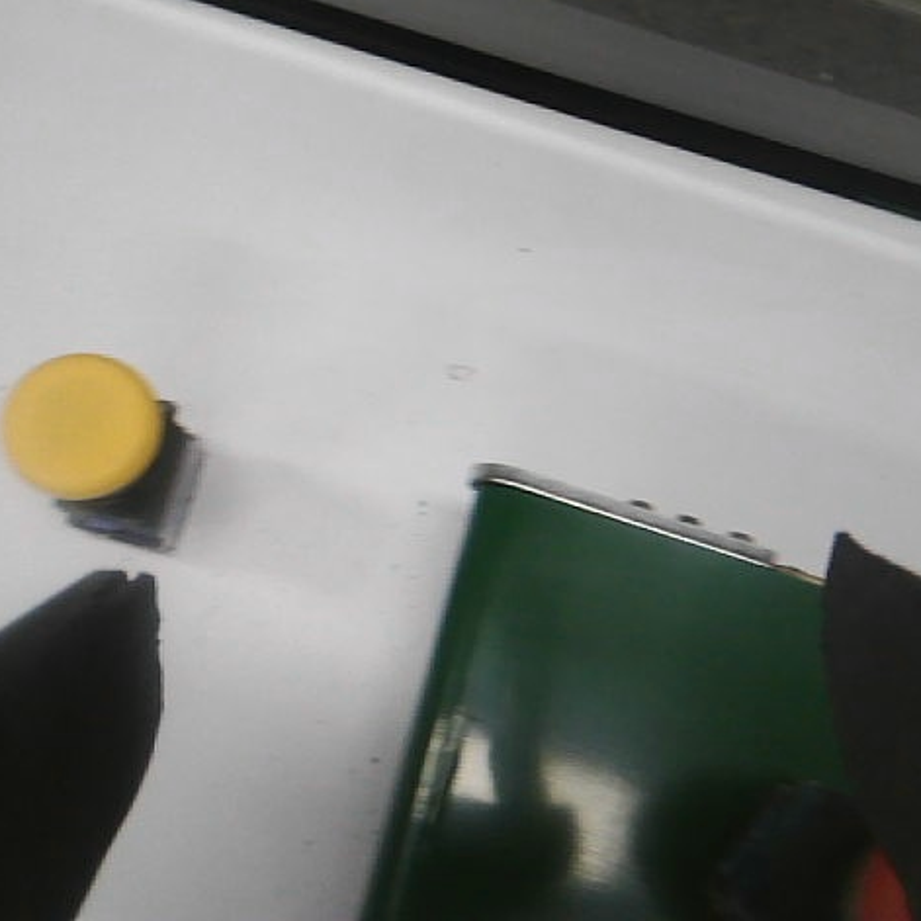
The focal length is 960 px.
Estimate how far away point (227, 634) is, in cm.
29.8
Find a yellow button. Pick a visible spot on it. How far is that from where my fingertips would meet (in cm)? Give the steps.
Where the fingertips would meet: pixel (487, 686), depth: about 11.6 cm
Yellow button: pixel (83, 421), depth: about 24.3 cm
Ahead = object depth - fingertip depth = 24.3 - 11.6 = 12.7 cm
Right of the fingertips: about -10.2 cm
Down from the fingertips: about -3.1 cm
Total distance = sqrt(ahead^2 + right^2 + down^2) = sqrt(12.7^2 + (-10.2)^2 + (-3.1)^2) = 16.6 cm
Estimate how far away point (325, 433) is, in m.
0.32
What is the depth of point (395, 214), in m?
0.35
